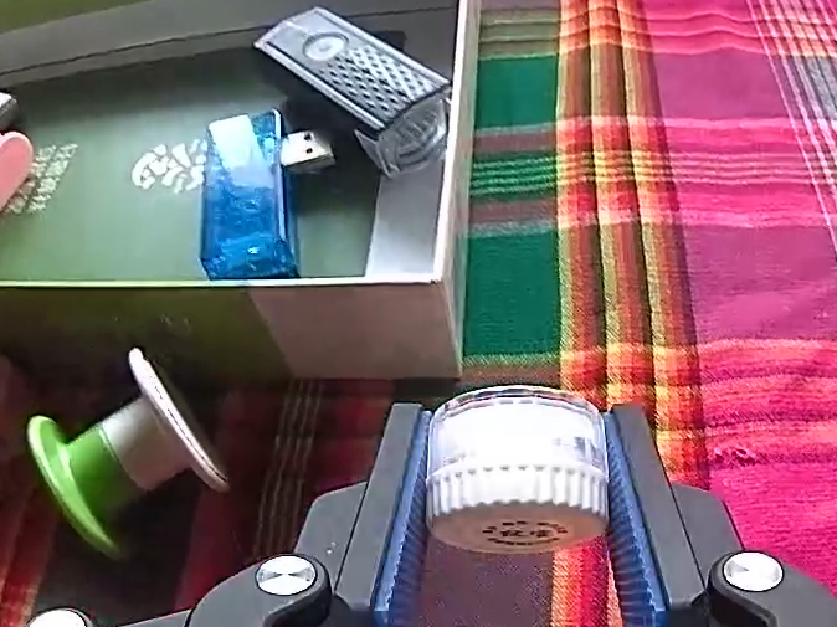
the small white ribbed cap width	2.5 centimetres
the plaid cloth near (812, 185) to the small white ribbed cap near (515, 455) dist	13.0 centimetres
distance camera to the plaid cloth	19.5 centimetres
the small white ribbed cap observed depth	10.3 centimetres
